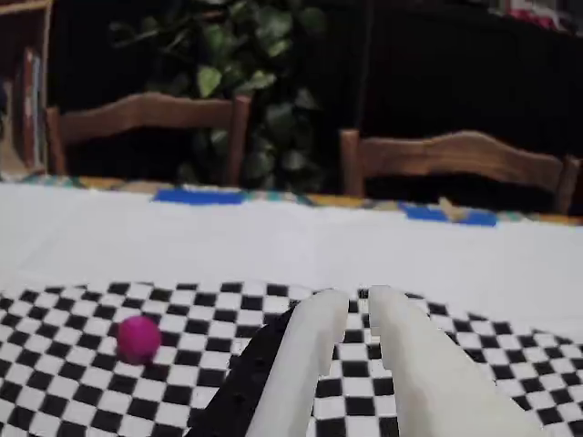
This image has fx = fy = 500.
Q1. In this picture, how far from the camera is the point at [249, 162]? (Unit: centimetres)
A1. 101.8 cm.

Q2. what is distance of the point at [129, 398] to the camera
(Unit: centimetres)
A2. 27.9 cm.

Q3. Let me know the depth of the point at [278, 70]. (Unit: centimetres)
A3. 98.4 cm.

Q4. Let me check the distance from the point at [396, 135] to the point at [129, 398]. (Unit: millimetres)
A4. 925 mm.

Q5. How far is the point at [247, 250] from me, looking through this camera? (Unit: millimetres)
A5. 490 mm.

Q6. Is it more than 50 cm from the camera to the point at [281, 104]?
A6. Yes.

